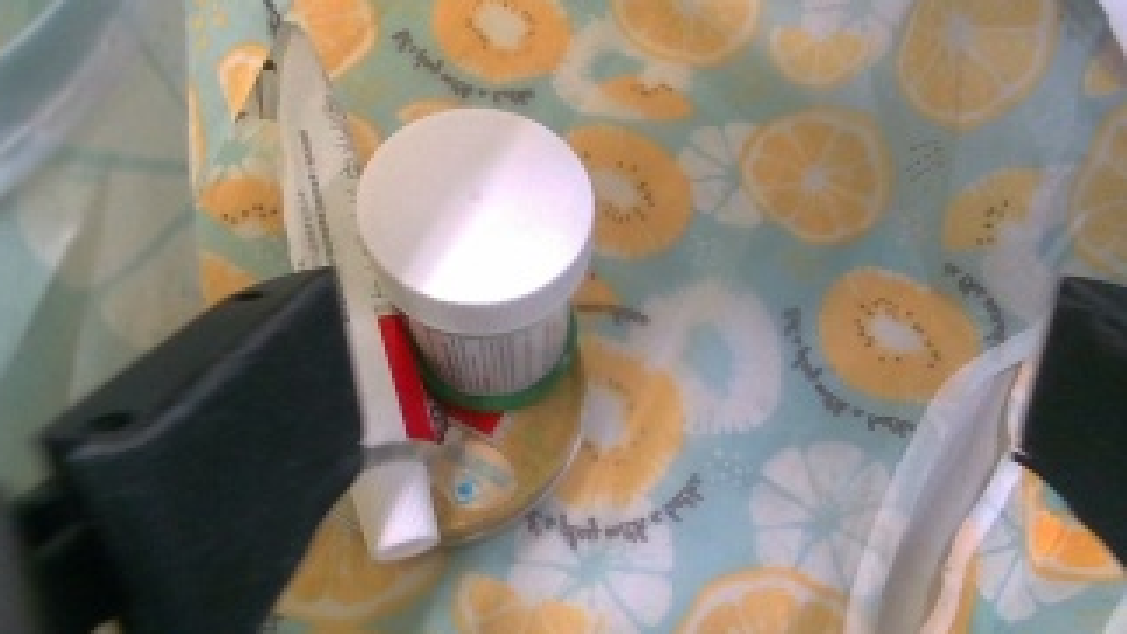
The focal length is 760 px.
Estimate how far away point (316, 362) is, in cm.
7.8
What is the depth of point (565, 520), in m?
0.188
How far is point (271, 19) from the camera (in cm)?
23.2
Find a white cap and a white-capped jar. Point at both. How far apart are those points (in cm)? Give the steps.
White cap: pixel (390, 492), depth: about 14.3 cm
White-capped jar: pixel (474, 190), depth: about 13.8 cm
Difference in the image plane: about 5.8 cm
Depth difference = 14.3 - 13.8 = 0.5 cm
Straight-line distance = sqrt(difference in the image plane^2 + depth difference^2) = sqrt(5.8^2 + 0.5^2) = 5.8 cm
